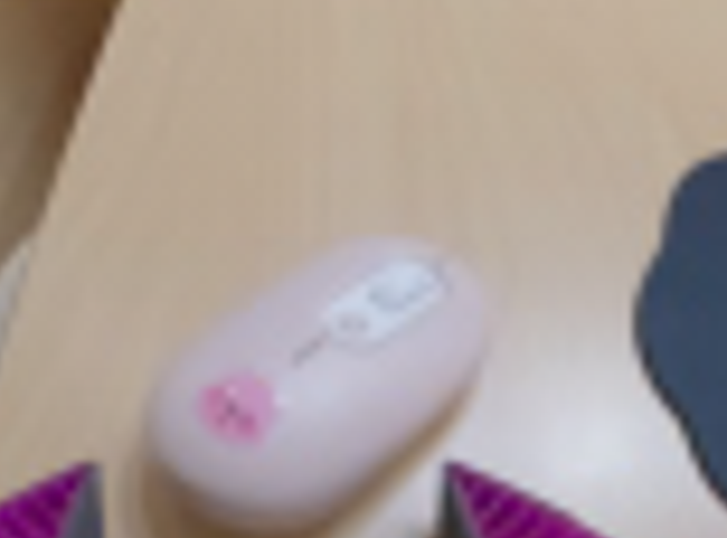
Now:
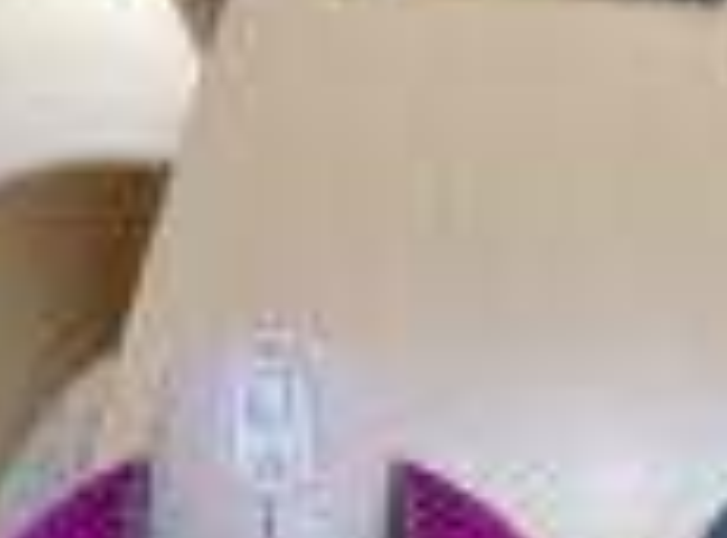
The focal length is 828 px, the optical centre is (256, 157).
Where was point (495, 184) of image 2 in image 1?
out of view
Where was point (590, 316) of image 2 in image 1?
[527, 37]
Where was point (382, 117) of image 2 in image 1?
out of view
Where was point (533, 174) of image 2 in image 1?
out of view
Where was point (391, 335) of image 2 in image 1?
[343, 52]
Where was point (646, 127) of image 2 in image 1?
out of view
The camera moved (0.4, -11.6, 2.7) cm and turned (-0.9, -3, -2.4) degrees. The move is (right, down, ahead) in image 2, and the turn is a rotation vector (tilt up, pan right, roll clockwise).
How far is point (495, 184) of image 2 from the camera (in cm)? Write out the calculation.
In image 1: out of view, so can't triangulate
Depth ~ 36.5 cm
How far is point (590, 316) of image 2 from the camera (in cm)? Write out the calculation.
In image 1: (527, 37)
Lens distortion: too large to triangulate
Depth ~ 30.9 cm
